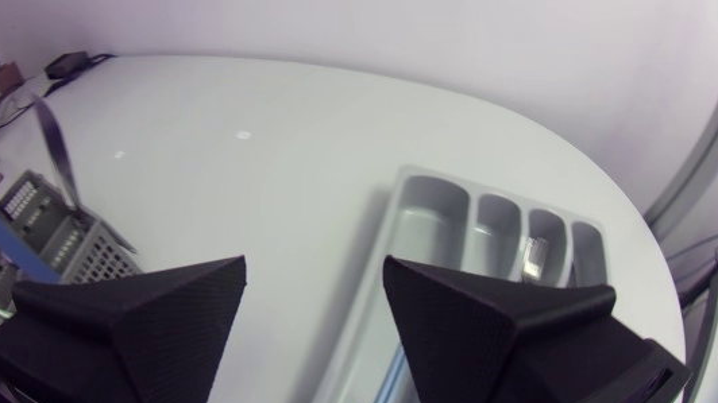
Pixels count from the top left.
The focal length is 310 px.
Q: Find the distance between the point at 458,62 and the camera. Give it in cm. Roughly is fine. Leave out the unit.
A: 55
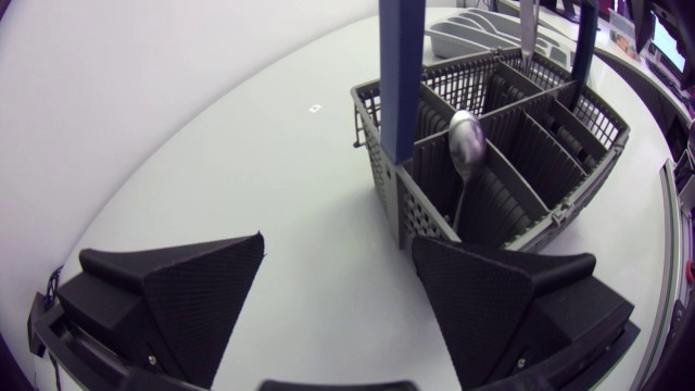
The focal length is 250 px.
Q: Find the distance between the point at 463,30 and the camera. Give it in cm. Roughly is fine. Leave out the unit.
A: 39
